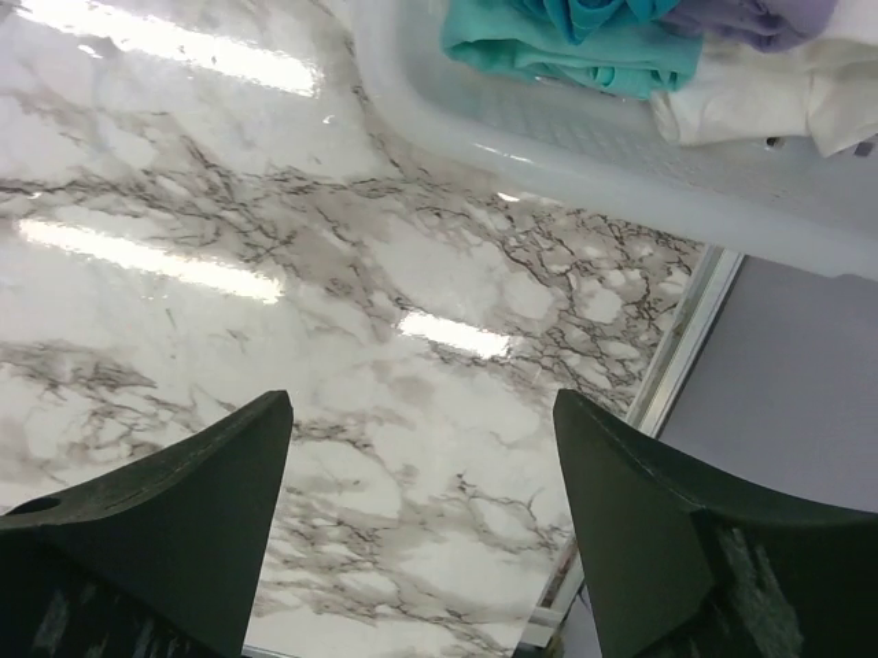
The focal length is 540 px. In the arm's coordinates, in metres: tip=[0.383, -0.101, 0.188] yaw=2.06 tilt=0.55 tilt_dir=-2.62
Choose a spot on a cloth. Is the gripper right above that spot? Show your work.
Cloth: at (626, 61)
Where the gripper would land: (437, 272)
Error right in the image ≈ 0.082 m
Error up in the image ≈ 0.103 m
Image right, in the arm's axes = (cos(yaw), sin(yaw)) = (cos(2.06), sin(2.06)) = (-0.470, 0.883)
Image up, in the arm's axes = (-sin(yaw), cos(yaw)) = (-0.883, -0.470)
Move = error right × image right + error up × image up = 0.082 × (-0.470, 0.883) + 0.103 × (-0.883, -0.470) = (-0.129, 0.024) m
Goal = tip + move = (0.383, -0.101) + (-0.129, 0.024) = (0.254, -0.077) m
Distance to move = √((-0.129)² + 0.024²) = 0.131 m
Lined up (within 0.02 m)? 0.131 ≥ 0.02, so no
